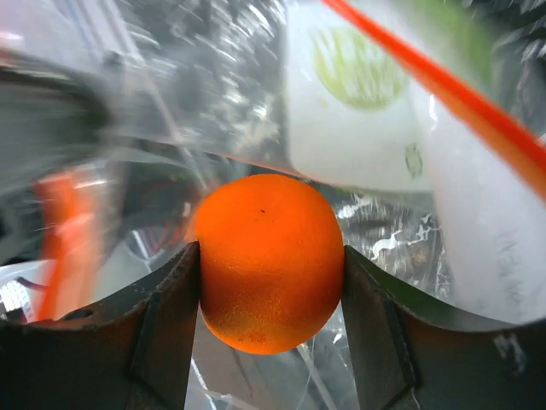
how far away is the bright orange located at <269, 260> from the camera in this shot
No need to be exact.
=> ~12 cm.
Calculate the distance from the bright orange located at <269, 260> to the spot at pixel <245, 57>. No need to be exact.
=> ~20 cm.
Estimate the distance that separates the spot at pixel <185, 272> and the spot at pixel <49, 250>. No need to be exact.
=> ~15 cm.
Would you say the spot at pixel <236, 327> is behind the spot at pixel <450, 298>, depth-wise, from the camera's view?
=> No.
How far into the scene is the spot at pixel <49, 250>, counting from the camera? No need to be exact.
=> ~22 cm.
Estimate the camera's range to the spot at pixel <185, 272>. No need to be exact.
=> ~11 cm.
